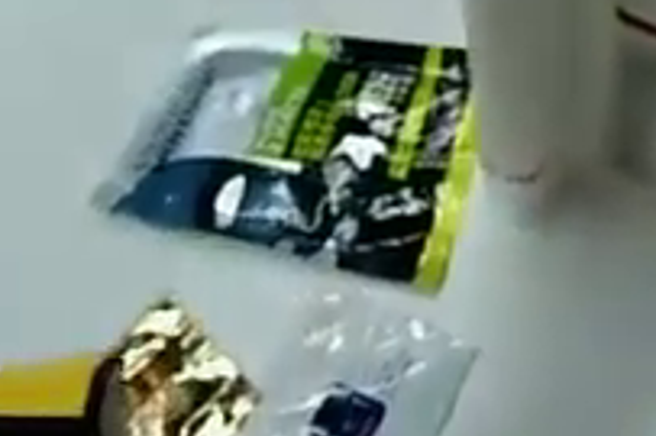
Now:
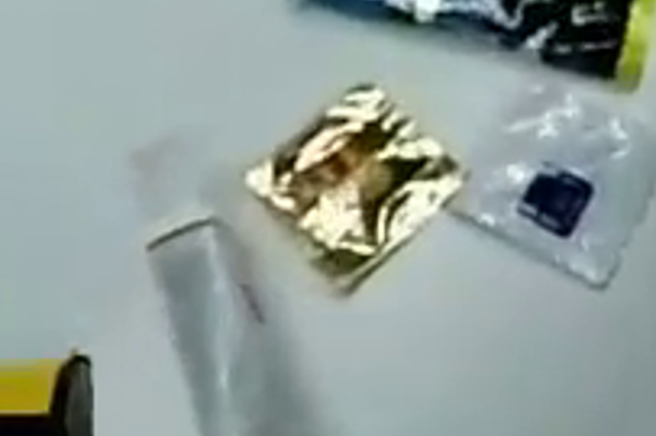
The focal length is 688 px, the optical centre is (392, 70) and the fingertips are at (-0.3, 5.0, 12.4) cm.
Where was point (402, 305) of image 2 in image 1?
out of view
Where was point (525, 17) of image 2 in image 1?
[323, 217]
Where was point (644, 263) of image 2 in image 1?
out of view
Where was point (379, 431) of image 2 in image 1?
out of view
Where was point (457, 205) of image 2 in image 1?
[250, 427]
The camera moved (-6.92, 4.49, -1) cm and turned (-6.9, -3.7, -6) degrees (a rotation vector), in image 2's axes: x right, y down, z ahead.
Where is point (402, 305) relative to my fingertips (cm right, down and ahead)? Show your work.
Match in image 1: out of view, so can't triangulate
Estimated depth ≈ 22.0 cm
Right of the camera ≈ 0.3 cm
Down from the camera ≈ 7.8 cm
Offset = (right, down, depth) - fingertips = (0.3, 7.8, 22.0) - (-0.3, 5.0, 12.4) = (0.6, 2.8, 9.6) cm
Between the fingers? no
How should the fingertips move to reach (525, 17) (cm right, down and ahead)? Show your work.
Match in image 1: (323, 217)
Lens distortion: small
Corrected for the turn = (323, 217) rotated by (6.9, 3.7, 6) degrees = (358, 126)
Parallax in x = 358 - 525 = -167 px
Pixels from centre = 358 - 392 = -34 px
Depth = (focal length · move right - pixels from centre · move ahead) / parallax = (688 · (-6.92) - (-34) · (-1)) / (-167) = (-4760.96 - 34) / (-167) = -4794.96 / (-167) = 28.7 cm
Right of the camera = (x - centre x) · depth / focal length = (525 - 392) · 28.7 / 688 = 5.5 cm
Down from the camera = (y - centre y) · depth / focal length = (17 - 70) · 28.7 / 688 = -2.2 cm
Offset = (right, down, depth) - fingertips = (5.5, -2.2, 28.7) - (-0.3, 5.0, 12.4) = (5.8, -7.2, 16.3) cm
Between the fingers? no
